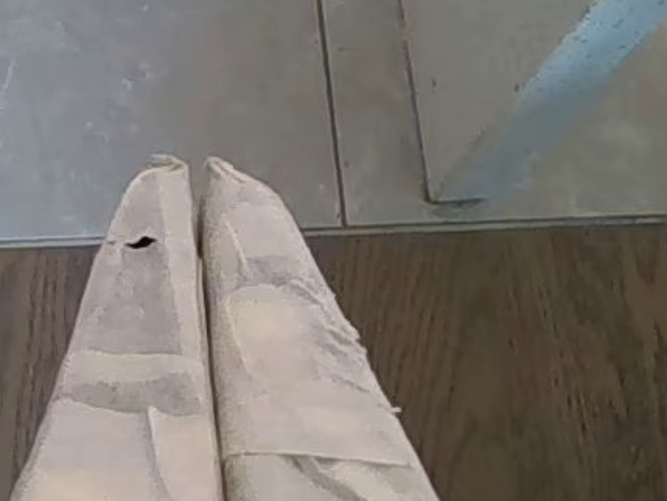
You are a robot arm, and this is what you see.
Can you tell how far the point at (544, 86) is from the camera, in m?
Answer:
0.575 meters.
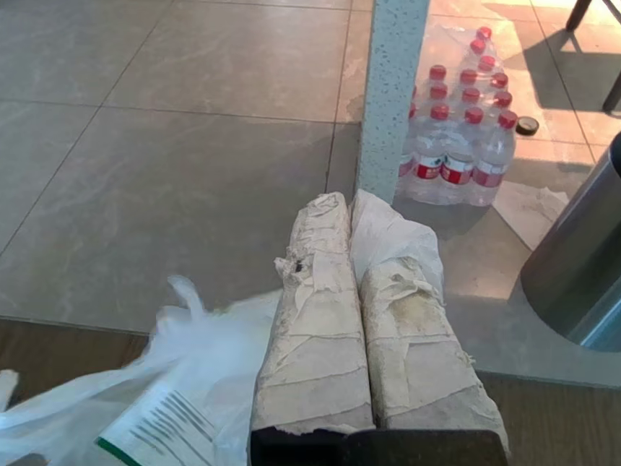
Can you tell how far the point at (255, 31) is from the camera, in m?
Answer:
1.497 meters.
